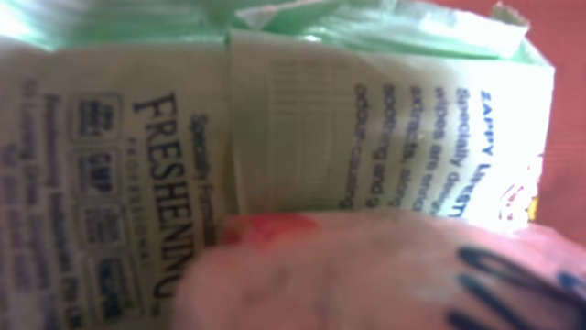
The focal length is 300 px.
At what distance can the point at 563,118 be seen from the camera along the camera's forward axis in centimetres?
46.1

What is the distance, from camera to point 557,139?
1.504ft

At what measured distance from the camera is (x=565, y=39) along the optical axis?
0.46m

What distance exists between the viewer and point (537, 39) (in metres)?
0.46

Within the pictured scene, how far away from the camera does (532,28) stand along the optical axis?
0.46m

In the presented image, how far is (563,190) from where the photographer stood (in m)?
0.46

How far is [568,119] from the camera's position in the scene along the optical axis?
1.516 ft

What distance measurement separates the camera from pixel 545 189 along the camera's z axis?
0.45 meters

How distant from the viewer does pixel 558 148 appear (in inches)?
18.04
